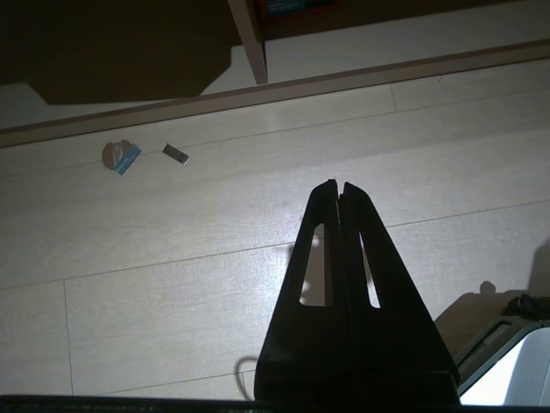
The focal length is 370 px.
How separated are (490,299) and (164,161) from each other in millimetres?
606

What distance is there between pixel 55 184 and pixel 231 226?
326 millimetres

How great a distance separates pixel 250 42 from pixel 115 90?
266 millimetres

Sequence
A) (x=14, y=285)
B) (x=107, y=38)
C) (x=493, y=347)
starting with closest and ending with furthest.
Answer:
(x=493, y=347) → (x=107, y=38) → (x=14, y=285)

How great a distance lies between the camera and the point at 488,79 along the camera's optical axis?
63.6cm

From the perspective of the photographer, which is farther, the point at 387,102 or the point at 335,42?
the point at 387,102

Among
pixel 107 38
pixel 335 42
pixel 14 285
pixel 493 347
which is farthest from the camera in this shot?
pixel 14 285

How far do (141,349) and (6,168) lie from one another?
0.406 m

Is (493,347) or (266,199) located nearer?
(493,347)

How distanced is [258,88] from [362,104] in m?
0.187

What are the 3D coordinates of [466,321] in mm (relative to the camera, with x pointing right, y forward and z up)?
(315, 588, -190)

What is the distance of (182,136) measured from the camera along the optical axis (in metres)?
0.681

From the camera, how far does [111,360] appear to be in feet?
2.107

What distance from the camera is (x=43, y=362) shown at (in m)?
0.655

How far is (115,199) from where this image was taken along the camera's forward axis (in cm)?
67.9

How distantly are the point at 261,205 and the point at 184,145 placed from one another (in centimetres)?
17.6

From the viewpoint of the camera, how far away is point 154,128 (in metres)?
0.689

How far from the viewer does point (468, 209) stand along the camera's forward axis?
611mm

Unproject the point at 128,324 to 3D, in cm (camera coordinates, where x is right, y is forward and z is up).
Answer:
(-24.6, 64.7, -20.0)

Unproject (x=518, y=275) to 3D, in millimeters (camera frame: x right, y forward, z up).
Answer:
(408, 588, -115)

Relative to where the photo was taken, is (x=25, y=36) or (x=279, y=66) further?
(x=25, y=36)

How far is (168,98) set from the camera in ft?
2.021

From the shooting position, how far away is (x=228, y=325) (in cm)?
62.8
